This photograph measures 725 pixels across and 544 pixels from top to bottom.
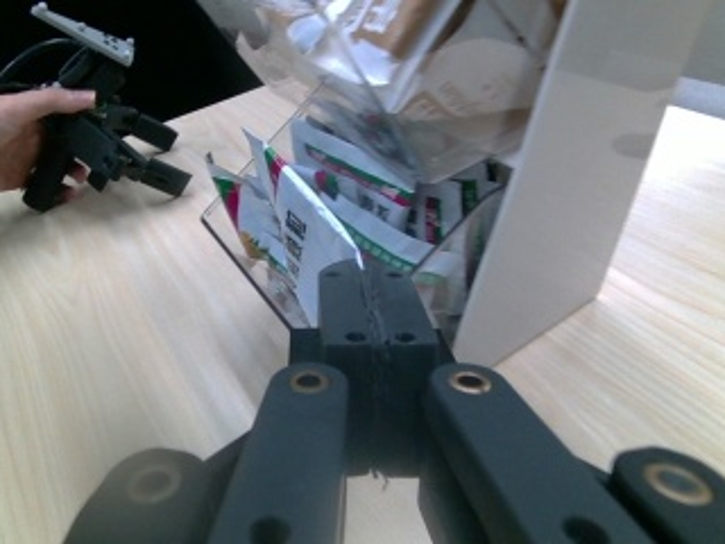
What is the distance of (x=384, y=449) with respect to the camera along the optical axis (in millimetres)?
83

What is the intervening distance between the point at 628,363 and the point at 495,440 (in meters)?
0.249

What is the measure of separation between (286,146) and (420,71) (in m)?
0.134

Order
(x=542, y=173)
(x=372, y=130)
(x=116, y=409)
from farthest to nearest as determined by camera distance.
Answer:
(x=116, y=409), (x=542, y=173), (x=372, y=130)

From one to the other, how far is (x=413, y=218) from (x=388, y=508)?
0.131 meters

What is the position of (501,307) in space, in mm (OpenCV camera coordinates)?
(66, 17, 243)

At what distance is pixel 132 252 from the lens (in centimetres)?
37.7

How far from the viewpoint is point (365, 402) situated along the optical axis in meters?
0.081

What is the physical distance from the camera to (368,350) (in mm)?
80

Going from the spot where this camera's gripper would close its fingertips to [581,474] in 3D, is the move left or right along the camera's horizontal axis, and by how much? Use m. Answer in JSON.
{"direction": "right", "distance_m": 0.025}

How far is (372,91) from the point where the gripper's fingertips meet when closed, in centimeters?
6.6

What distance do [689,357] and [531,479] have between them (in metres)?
0.271

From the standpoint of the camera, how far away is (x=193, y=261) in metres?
0.363

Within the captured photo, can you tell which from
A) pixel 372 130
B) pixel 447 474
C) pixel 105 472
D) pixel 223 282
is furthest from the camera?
pixel 223 282

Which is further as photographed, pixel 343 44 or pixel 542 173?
pixel 542 173

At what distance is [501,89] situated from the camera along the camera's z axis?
0.563 ft

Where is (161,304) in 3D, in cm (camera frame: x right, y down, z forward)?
(-14.0, 2.3, 33.1)

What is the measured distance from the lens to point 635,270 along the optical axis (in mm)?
326

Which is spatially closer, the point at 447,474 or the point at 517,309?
the point at 447,474

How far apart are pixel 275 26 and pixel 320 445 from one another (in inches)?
5.83

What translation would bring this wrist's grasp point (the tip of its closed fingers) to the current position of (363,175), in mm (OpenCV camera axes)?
(2, -47, 99)

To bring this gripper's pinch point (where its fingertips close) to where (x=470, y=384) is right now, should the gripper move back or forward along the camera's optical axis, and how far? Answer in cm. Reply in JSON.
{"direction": "back", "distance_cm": 3.8}

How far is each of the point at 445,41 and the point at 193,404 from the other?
22.3 cm

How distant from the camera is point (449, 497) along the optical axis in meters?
0.069

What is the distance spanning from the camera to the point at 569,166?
0.682 feet

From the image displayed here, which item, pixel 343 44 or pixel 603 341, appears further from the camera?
pixel 603 341

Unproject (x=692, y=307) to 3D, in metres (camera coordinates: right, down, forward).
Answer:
(0.189, 0.020, 0.302)
